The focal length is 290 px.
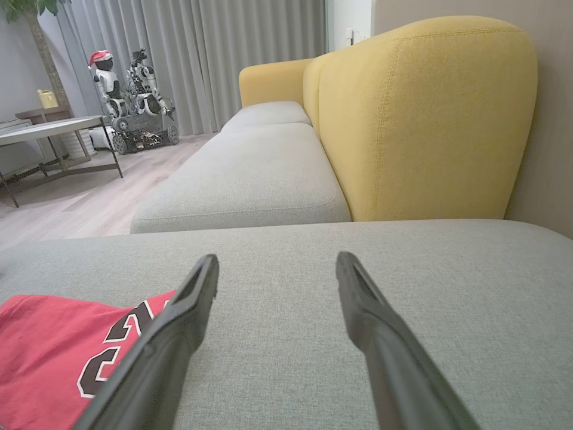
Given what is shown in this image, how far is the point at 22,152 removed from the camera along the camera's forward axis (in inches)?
91.50

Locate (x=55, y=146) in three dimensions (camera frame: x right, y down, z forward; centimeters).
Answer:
(-217.7, -65.5, 268.8)

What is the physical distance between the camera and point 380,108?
0.581 meters

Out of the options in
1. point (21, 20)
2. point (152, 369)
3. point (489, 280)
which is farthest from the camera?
point (21, 20)

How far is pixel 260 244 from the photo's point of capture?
463mm

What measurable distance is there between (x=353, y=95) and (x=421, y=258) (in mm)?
475

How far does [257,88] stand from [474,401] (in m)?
3.010

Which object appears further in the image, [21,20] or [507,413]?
[21,20]

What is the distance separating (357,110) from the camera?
0.677 metres

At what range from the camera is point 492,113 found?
0.552 meters

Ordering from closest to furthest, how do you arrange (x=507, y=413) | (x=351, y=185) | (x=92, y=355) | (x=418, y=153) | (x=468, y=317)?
1. (x=507, y=413)
2. (x=92, y=355)
3. (x=468, y=317)
4. (x=418, y=153)
5. (x=351, y=185)

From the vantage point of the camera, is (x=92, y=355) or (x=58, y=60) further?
(x=58, y=60)

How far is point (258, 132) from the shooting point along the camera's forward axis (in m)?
1.386

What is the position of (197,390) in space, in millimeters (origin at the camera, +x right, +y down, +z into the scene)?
(-79, 157, 246)

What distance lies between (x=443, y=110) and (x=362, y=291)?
22.46 inches

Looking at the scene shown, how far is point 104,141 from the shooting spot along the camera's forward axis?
3.375 meters

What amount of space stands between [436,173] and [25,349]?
68.1 centimetres

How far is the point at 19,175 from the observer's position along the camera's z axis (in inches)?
99.21

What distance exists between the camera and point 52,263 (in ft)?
1.542

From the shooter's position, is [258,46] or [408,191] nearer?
[408,191]

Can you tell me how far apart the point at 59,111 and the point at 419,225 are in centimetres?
343.6

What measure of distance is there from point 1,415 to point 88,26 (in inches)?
176.20

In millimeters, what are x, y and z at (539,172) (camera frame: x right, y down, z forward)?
(483, -81, 574)
